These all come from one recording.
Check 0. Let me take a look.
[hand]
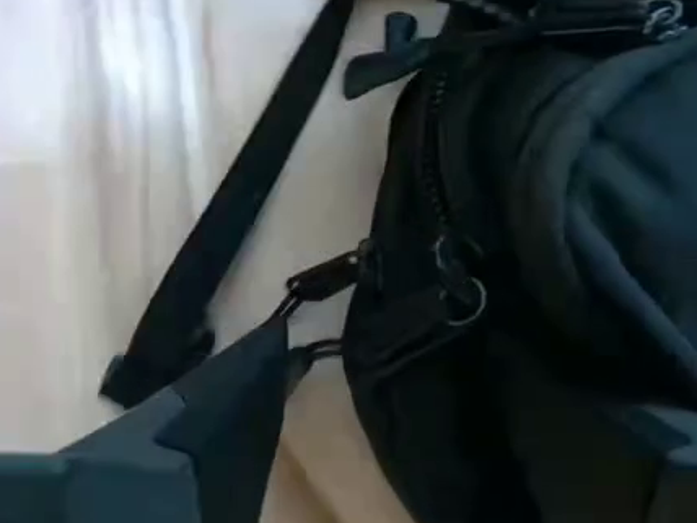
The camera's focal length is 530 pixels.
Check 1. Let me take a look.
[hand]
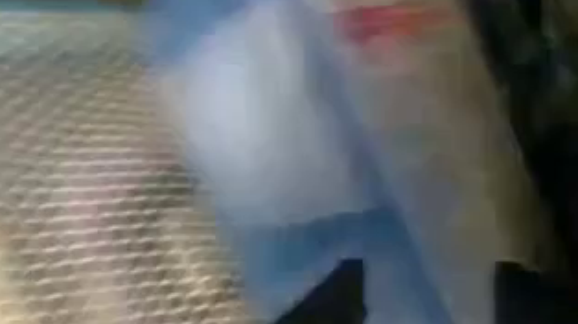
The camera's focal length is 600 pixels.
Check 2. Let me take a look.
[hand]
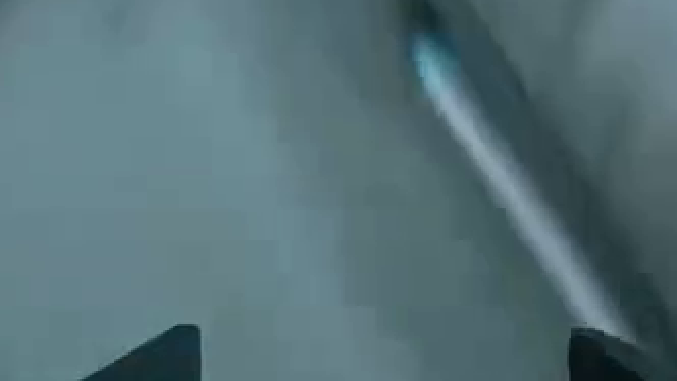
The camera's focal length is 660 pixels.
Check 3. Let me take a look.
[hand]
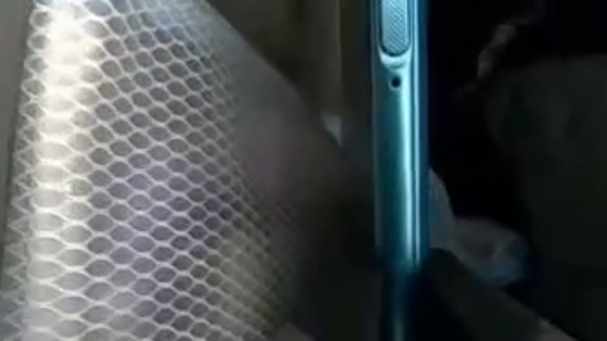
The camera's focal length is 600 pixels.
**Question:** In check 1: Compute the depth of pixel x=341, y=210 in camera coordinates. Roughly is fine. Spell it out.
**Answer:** eleven centimetres

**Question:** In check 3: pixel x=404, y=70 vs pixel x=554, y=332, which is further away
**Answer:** pixel x=404, y=70

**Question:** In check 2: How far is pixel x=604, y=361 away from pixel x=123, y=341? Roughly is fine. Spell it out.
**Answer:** sixteen centimetres

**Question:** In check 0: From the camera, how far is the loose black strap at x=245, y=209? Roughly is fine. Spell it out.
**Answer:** sixteen centimetres

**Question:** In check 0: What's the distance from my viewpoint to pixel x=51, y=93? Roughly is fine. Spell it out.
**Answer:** eighteen centimetres

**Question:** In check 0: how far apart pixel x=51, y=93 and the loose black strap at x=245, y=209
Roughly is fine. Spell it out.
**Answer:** eight centimetres

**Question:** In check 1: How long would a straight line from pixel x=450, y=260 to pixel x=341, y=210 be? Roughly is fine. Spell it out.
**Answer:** two centimetres

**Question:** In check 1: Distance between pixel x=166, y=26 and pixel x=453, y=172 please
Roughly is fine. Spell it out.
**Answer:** six centimetres

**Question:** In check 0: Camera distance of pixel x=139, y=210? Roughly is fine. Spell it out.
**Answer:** seventeen centimetres

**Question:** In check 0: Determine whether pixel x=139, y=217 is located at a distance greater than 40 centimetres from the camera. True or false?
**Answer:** false

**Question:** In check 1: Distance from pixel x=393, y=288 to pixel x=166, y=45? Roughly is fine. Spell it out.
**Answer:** seven centimetres

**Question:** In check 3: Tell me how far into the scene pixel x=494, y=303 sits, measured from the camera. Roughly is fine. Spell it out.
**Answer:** eight centimetres

